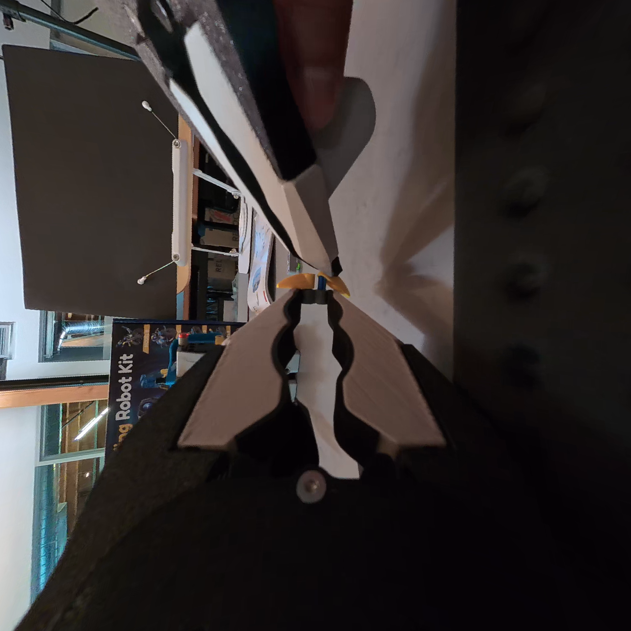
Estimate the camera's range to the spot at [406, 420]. 6.9 centimetres
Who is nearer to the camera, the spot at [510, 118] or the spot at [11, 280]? the spot at [510, 118]
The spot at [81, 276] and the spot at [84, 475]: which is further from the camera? the spot at [84, 475]
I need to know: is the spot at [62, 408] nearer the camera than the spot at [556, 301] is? nope
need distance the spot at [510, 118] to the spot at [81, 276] 64.7 centimetres
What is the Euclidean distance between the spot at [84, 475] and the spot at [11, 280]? 293.2 centimetres
